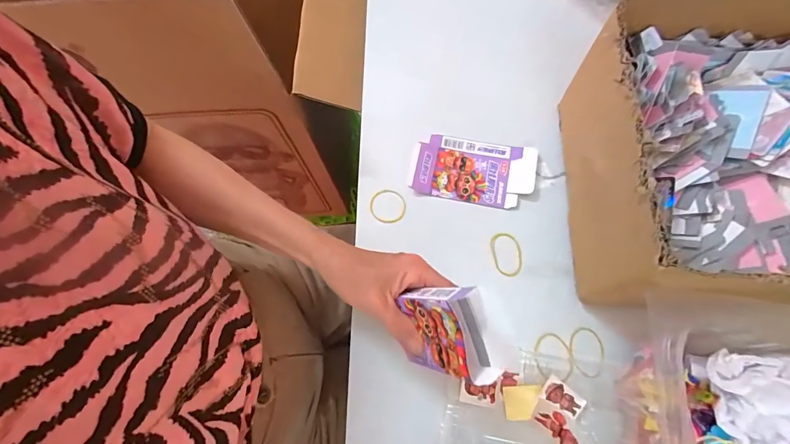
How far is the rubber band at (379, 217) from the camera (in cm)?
46.3
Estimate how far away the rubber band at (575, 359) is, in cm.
39.4
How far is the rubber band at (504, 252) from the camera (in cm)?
43.6
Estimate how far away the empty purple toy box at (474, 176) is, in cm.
46.9
